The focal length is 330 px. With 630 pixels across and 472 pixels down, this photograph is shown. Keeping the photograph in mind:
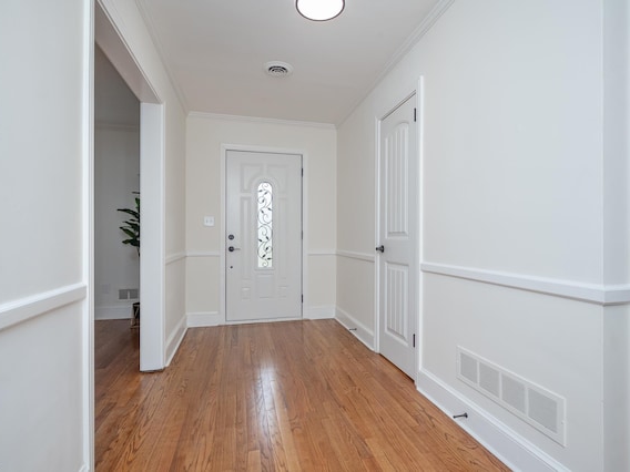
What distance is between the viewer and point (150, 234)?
101 inches

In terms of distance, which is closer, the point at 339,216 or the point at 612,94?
the point at 612,94

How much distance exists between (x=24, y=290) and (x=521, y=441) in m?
2.00

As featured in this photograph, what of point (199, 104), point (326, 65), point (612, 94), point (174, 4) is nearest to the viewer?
point (612, 94)

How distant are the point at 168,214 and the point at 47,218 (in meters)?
1.73

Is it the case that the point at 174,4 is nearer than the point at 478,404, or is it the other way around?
the point at 478,404

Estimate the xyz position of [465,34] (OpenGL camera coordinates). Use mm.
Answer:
(839, 1123, -1798)

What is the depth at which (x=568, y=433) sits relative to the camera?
1238mm

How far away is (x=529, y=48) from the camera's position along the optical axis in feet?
4.61

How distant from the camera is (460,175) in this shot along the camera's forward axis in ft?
6.08

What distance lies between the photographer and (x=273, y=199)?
4004mm

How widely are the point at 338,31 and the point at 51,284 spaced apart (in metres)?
2.20

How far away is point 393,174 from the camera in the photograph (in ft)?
8.91

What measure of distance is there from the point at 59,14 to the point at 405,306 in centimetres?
247

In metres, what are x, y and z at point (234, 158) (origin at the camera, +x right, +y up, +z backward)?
(-0.95, 0.92, -3.89)

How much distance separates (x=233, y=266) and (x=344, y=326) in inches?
58.4

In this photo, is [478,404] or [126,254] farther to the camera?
[126,254]

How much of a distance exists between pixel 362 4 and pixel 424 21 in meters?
0.44

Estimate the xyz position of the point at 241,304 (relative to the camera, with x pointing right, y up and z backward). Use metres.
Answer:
(-0.88, -0.81, -3.91)

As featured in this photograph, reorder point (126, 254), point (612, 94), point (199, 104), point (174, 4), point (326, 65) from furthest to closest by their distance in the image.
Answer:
point (126, 254)
point (199, 104)
point (326, 65)
point (174, 4)
point (612, 94)

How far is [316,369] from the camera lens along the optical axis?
2567mm

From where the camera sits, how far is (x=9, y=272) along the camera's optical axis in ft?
3.08

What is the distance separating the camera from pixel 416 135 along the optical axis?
7.58 ft
